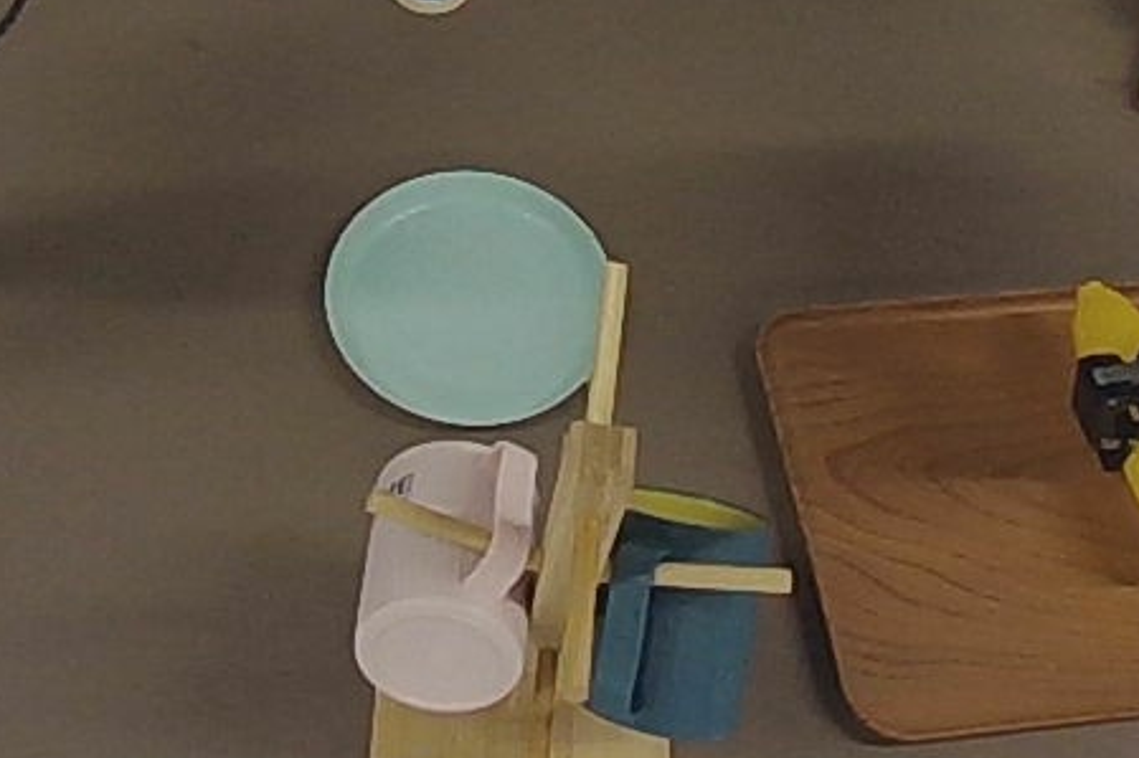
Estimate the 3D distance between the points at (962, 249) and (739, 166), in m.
0.155
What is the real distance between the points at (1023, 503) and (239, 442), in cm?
46.9
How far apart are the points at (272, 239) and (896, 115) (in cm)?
44.8
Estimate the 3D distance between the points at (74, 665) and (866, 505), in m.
0.466
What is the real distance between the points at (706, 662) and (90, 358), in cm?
45.1
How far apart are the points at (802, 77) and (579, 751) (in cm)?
50.9
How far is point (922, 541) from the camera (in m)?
0.913
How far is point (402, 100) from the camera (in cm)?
110.4
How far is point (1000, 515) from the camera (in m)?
0.922
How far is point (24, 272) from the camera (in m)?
1.017
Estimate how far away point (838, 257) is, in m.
1.034
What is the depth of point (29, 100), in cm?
110.1
